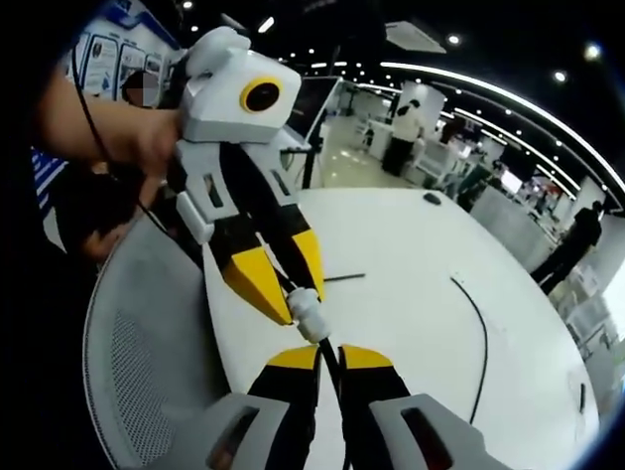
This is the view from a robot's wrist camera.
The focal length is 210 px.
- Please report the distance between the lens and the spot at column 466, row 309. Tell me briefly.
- Somewhere near 39.4 cm.
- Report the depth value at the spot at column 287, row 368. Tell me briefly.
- 7.4 cm, roughly.
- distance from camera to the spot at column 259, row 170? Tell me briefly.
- Close to 13.5 cm.
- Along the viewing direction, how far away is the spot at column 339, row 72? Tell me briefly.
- Somewhere near 469.7 cm.
